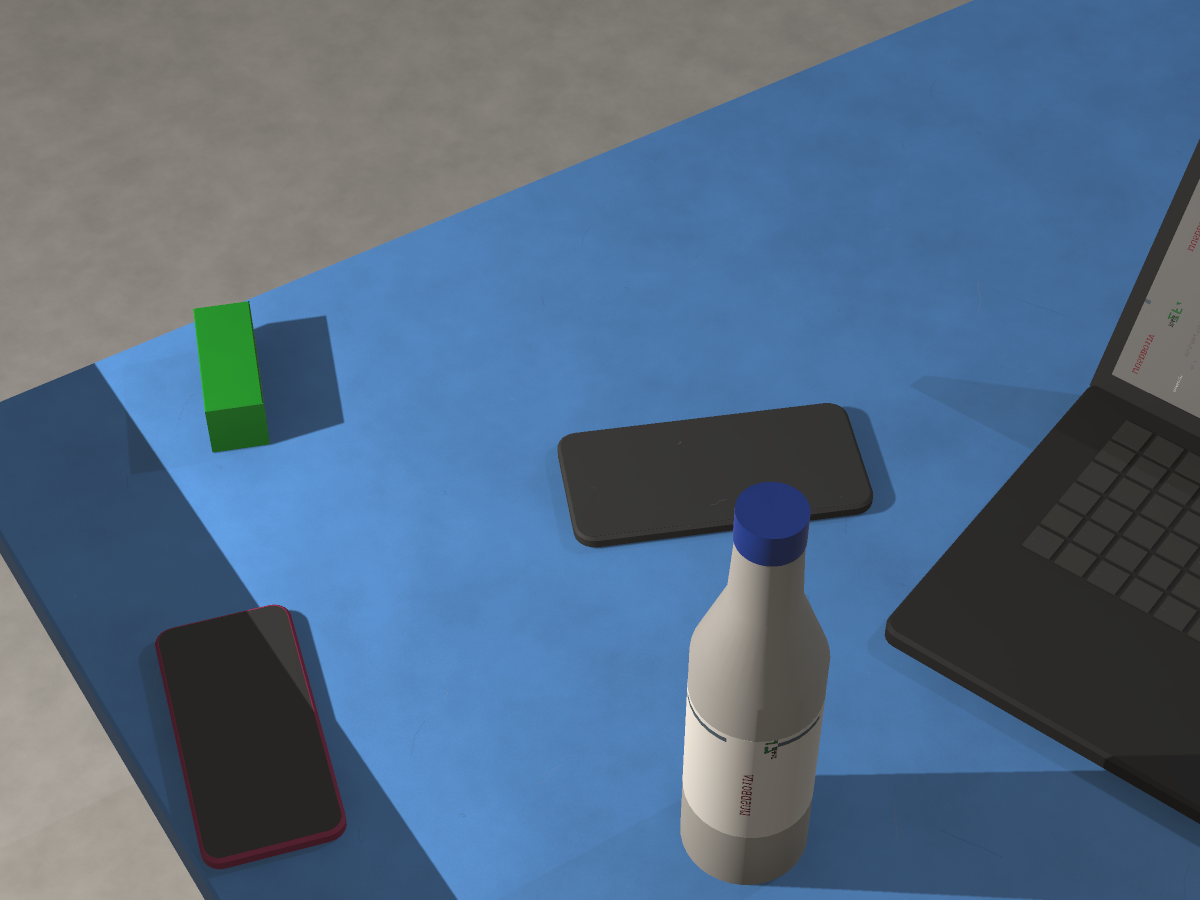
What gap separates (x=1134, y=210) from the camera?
1.355 m

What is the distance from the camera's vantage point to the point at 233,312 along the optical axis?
124.6cm

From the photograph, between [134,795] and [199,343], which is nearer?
[199,343]

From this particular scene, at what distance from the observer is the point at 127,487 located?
1.204 meters

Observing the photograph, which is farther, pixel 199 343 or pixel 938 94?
pixel 938 94

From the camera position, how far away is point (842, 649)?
113.2 centimetres

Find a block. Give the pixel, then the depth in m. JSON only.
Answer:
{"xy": [230, 377], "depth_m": 1.212}

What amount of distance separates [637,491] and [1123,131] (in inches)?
17.08

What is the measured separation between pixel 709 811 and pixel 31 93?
6.583 ft

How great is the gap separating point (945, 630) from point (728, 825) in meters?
0.183

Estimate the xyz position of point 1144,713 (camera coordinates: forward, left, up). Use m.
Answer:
(1.091, -0.264, -0.128)

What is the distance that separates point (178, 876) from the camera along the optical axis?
6.635ft

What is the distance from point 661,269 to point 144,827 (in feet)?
3.204

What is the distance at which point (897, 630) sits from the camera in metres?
1.125

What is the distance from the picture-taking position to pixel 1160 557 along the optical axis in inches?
45.55

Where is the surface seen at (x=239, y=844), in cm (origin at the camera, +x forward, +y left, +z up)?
(104.5, 16.8, -18.3)

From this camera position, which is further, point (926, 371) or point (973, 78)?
point (973, 78)

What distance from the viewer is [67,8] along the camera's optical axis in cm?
288.4
